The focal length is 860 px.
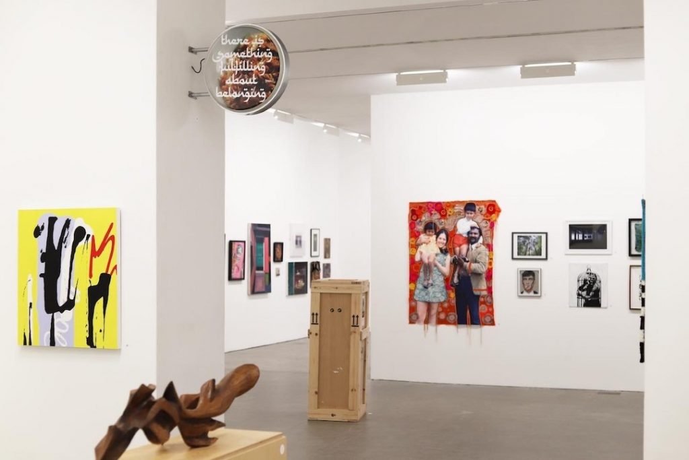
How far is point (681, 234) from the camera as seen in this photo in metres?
4.67

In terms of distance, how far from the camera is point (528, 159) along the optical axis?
1191 cm

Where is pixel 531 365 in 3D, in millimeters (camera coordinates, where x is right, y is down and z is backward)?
(2578, 1867, -11836)

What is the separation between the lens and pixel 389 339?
12383 millimetres

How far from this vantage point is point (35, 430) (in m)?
5.75

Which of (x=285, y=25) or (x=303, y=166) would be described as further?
(x=303, y=166)

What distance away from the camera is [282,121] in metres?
16.6

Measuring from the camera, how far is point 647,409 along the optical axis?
186 inches

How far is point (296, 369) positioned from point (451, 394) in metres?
3.05

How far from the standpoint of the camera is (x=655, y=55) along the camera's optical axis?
15.6ft

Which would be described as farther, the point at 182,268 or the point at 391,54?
the point at 391,54

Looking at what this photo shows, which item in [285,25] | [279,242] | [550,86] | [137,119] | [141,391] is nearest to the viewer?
[141,391]

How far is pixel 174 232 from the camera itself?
573cm

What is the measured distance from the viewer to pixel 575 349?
38.3 ft

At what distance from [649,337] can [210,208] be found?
312 centimetres

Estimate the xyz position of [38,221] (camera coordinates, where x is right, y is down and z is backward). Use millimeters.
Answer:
(-2056, -54, -5750)

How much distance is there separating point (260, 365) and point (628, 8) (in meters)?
8.12

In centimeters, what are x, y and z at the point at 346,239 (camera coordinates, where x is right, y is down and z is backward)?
(6, 22, -2005)

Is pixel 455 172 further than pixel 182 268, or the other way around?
pixel 455 172

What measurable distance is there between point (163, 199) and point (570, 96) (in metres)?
7.74

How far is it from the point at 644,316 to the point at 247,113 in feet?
8.99

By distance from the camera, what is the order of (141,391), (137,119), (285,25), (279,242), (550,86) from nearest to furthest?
(141,391), (137,119), (285,25), (550,86), (279,242)

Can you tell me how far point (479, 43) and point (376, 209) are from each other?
3551mm
